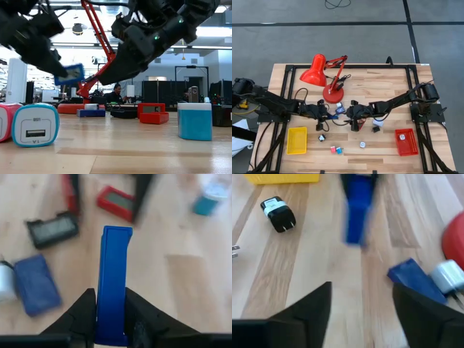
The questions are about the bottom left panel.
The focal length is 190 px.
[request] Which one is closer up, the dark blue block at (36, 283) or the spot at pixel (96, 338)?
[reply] the spot at pixel (96, 338)
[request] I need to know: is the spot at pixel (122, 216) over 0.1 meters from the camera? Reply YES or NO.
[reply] YES
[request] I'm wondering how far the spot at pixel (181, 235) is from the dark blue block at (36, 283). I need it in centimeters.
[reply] about 19.4 centimeters
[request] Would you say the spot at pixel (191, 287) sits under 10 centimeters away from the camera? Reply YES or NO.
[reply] NO
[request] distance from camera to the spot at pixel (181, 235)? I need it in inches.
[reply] about 10.2 inches
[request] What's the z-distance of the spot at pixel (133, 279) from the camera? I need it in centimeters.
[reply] about 21.3 centimeters
